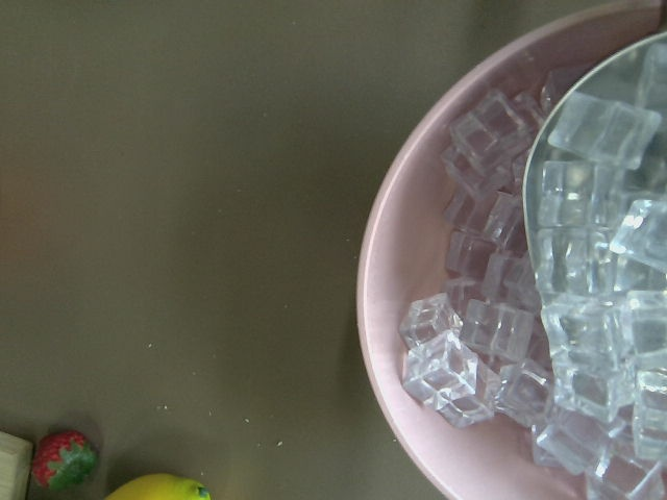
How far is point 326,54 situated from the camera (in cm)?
26.4

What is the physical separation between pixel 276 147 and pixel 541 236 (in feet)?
0.506

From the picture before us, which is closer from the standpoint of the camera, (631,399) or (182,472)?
(631,399)

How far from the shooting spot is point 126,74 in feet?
0.914

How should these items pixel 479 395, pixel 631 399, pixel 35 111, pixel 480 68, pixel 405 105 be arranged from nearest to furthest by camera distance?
1. pixel 480 68
2. pixel 631 399
3. pixel 479 395
4. pixel 405 105
5. pixel 35 111

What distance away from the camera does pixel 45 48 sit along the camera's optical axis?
0.927 feet

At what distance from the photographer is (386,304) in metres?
0.205

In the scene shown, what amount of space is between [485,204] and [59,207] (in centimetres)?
24.7

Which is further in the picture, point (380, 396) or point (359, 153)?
point (359, 153)

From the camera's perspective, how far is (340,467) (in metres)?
0.289

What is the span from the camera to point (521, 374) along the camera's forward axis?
0.211 metres

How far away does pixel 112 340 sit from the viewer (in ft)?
0.977

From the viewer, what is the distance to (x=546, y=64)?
0.179 meters

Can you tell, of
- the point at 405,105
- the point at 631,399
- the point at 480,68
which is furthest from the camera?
the point at 405,105

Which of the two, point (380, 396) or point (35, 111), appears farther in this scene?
point (35, 111)

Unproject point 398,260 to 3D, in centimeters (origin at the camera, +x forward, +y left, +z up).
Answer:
(21.9, -2.9, -0.6)

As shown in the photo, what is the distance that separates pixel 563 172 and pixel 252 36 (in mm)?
183

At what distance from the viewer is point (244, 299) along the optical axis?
0.935 ft

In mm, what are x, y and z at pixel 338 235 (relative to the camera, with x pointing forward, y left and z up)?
(274, -2, 7)

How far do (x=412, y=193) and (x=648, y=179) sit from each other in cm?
8.6

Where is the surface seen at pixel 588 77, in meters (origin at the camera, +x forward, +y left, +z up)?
(0.145, -0.076, 0.052)

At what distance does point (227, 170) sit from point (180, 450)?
6.92 inches

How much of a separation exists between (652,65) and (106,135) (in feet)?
0.888
